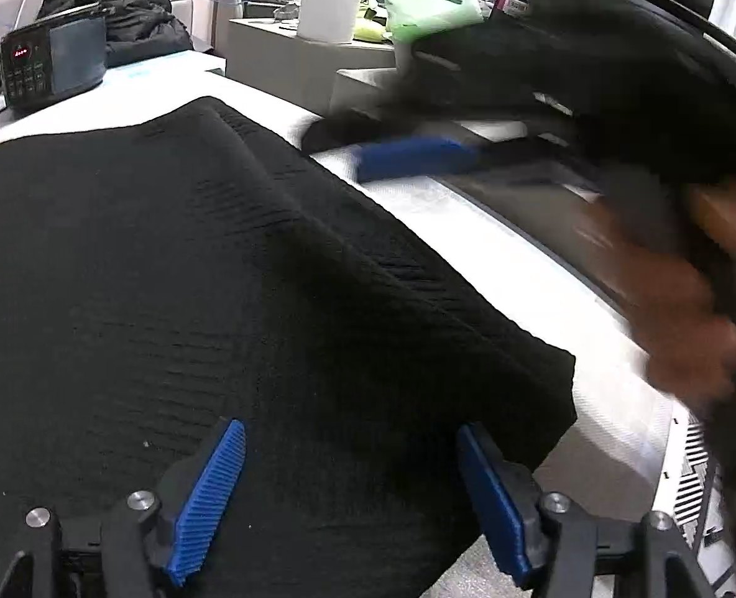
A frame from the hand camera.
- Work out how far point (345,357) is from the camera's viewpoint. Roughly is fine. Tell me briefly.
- It's 0.16 m away.
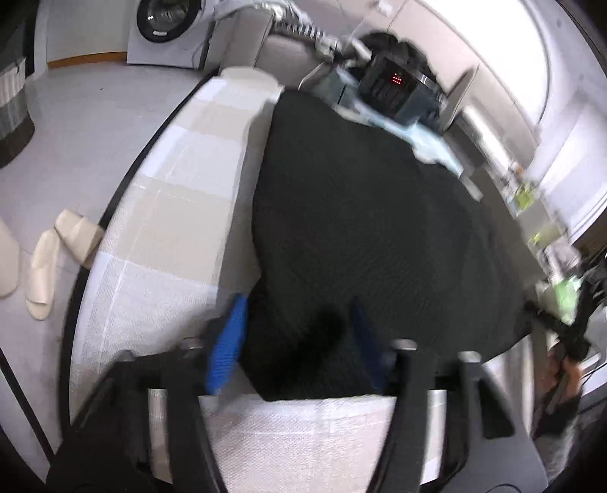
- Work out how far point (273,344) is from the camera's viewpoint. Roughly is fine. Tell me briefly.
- It's 0.13 m away.
